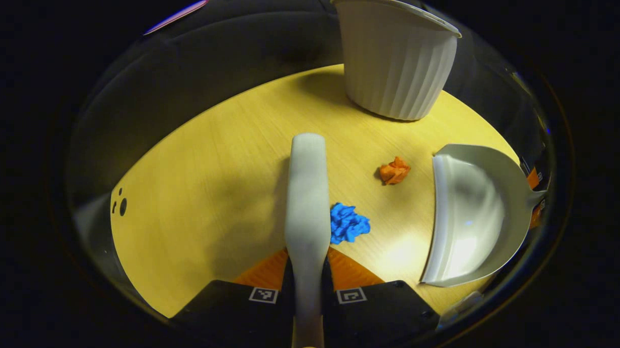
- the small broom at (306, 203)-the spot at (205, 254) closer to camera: the small broom at (306, 203)
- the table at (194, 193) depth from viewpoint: 0.208 m
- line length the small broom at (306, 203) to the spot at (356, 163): 0.126 m
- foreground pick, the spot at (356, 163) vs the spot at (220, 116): the spot at (356, 163)
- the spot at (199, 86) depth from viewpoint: 0.246 m
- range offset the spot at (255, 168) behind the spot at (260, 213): 0.034 m
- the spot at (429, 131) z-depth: 0.246 m
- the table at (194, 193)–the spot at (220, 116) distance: 0.202 m
